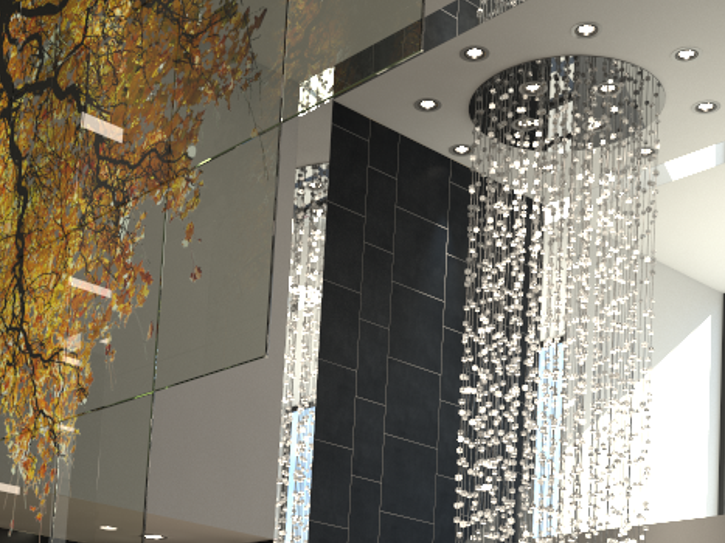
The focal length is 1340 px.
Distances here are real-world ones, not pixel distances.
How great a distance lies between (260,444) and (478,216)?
298 cm

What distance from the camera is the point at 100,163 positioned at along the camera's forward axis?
3959mm

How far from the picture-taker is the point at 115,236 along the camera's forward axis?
149 inches

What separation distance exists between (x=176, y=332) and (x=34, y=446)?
699 mm

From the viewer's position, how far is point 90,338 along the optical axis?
12.3 feet

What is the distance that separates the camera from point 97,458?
358 cm

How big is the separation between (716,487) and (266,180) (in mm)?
9926

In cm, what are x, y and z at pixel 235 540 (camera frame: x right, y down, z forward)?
(-83, 173, 872)

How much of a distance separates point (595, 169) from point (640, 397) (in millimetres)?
2154

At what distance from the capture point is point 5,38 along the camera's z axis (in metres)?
4.63

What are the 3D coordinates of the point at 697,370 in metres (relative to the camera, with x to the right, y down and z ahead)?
(3.01, 0.90, 12.54)

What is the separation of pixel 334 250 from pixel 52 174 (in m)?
5.50

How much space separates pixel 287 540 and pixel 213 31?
5508 mm

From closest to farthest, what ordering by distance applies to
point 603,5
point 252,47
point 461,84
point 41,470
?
point 252,47
point 41,470
point 603,5
point 461,84

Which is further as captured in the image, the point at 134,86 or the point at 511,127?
the point at 511,127

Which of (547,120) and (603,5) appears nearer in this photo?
(603,5)

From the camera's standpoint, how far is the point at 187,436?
832 cm

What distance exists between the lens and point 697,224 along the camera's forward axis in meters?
11.7

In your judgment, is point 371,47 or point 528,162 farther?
point 528,162

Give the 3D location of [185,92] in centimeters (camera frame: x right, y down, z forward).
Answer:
(-47, -45, 371)

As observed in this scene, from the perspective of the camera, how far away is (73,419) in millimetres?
3716

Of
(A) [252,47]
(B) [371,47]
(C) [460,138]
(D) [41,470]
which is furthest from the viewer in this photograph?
(C) [460,138]

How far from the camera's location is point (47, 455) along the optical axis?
3.77 m
